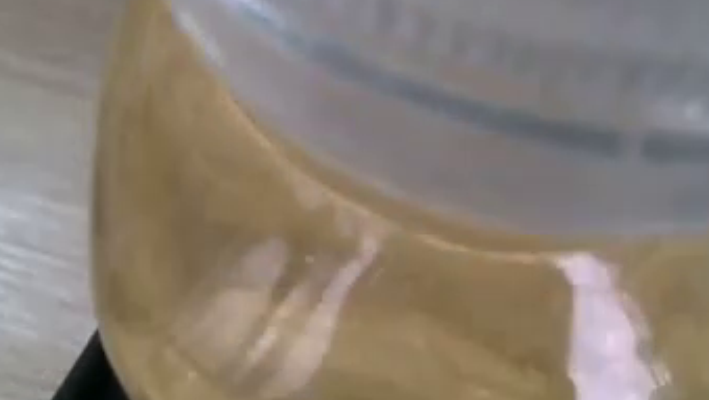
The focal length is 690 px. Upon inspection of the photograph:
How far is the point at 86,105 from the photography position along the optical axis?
21.7 centimetres

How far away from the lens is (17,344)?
18.6cm

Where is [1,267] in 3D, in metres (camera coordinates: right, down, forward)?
(-0.102, 0.019, 0.193)

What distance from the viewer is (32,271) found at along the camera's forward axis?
0.194 metres

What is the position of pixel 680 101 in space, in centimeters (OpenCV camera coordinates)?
(11.6, -3.5, 24.7)

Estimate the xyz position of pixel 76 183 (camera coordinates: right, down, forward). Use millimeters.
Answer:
(-85, -5, 206)

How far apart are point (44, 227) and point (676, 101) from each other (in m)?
0.216

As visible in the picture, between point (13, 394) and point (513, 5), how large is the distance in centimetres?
20.2

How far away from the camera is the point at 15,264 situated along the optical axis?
7.65 inches

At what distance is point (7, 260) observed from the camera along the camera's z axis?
194 millimetres

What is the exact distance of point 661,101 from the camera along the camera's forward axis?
0.247 meters

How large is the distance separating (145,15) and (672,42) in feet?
0.608

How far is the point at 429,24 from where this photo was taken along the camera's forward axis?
0.783ft

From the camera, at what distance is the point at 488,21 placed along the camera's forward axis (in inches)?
9.50

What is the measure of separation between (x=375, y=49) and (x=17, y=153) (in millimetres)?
120

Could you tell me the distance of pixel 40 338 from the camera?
0.617ft
